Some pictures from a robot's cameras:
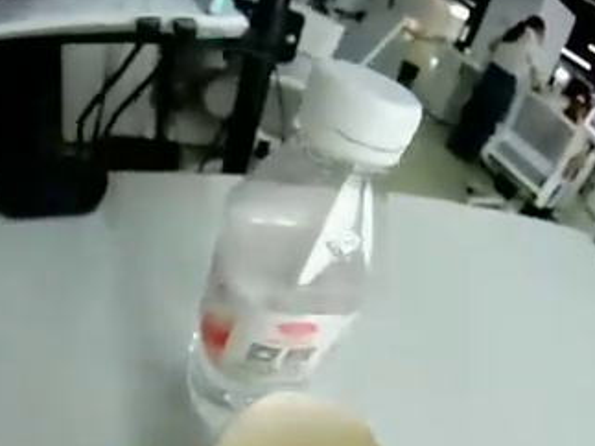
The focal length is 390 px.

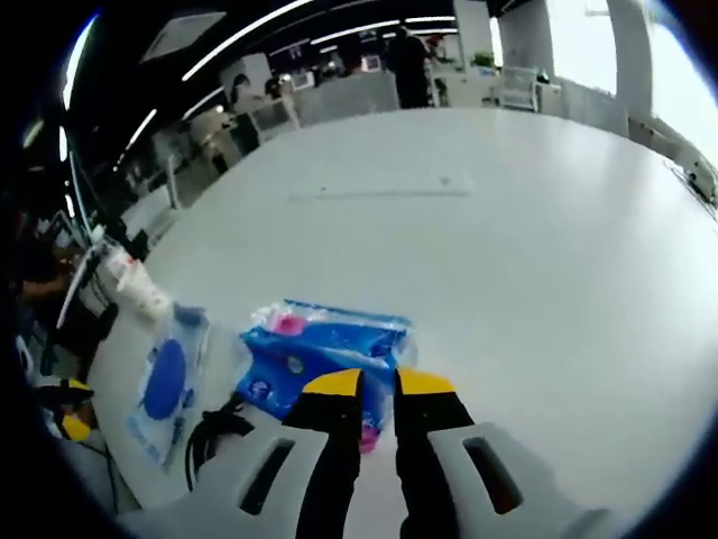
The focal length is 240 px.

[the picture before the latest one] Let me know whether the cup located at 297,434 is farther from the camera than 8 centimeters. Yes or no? Yes.
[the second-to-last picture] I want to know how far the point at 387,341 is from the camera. 27 centimeters.
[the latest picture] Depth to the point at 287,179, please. 52 centimeters.
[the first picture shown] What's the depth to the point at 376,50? 112 centimeters.
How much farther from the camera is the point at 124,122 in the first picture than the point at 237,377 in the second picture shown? 133 centimeters.
